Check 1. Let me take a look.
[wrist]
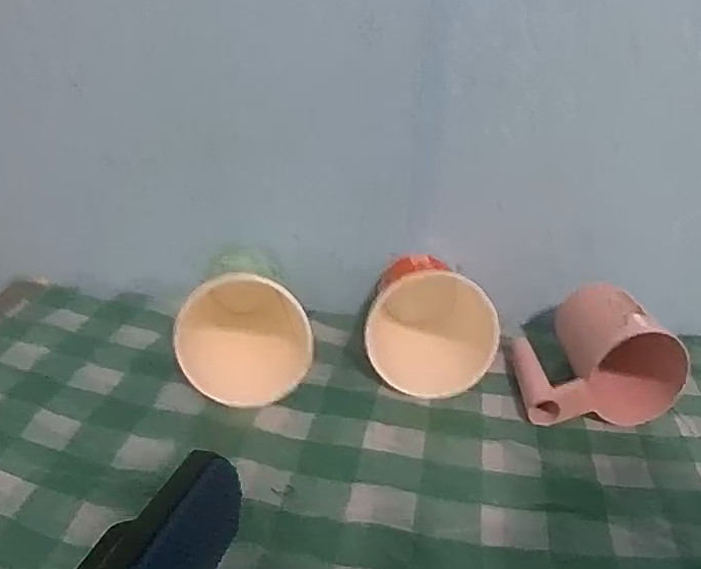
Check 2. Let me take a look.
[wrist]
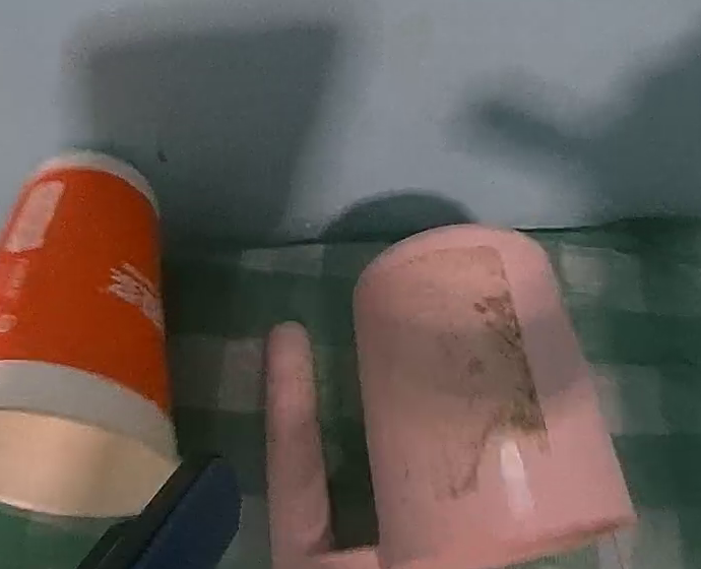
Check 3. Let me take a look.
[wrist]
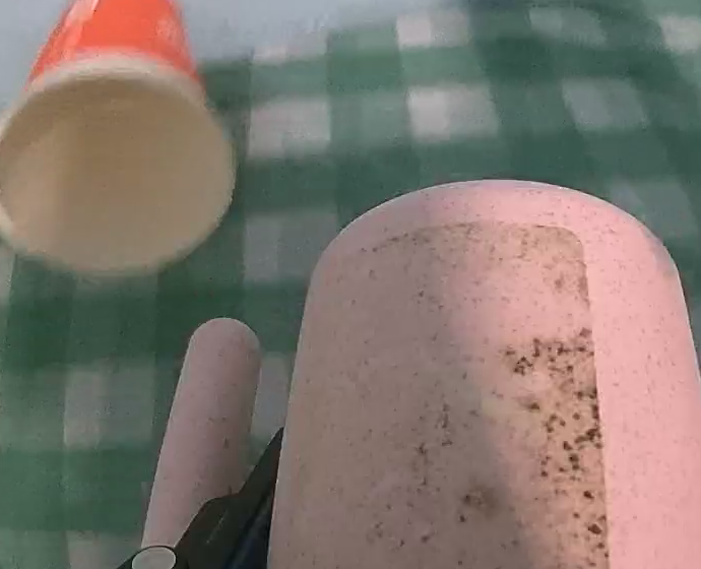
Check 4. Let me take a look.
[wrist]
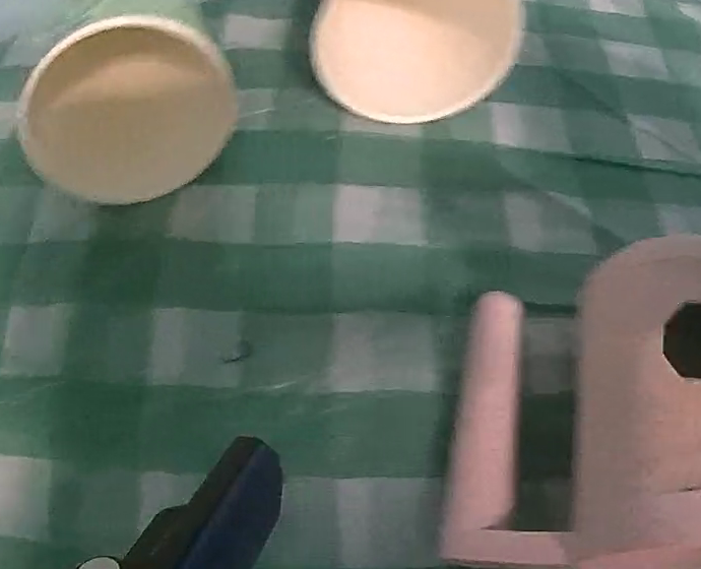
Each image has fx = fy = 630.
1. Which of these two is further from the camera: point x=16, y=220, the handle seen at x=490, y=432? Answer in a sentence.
Point x=16, y=220 is deeper.
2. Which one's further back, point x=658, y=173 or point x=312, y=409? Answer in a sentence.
My answer is point x=658, y=173.
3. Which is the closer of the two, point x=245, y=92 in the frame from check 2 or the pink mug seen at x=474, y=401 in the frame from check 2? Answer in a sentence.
It looks like the pink mug seen at x=474, y=401 in the frame from check 2 is nearer.
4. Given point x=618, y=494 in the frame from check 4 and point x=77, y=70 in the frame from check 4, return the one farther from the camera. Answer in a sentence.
That's point x=77, y=70 in the frame from check 4.
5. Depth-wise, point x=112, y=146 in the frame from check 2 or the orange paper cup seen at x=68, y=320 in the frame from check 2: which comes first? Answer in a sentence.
The closer one is the orange paper cup seen at x=68, y=320 in the frame from check 2.
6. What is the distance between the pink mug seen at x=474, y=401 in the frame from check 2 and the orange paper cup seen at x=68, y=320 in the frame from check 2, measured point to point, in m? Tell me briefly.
About 0.111 m, straight-line.
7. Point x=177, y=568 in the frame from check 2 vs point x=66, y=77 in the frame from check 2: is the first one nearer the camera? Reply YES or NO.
YES
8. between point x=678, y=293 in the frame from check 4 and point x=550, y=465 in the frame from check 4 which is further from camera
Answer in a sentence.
The more distant is point x=550, y=465 in the frame from check 4.
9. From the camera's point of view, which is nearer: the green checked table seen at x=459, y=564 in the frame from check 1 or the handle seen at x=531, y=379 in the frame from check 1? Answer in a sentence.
The green checked table sits closer.
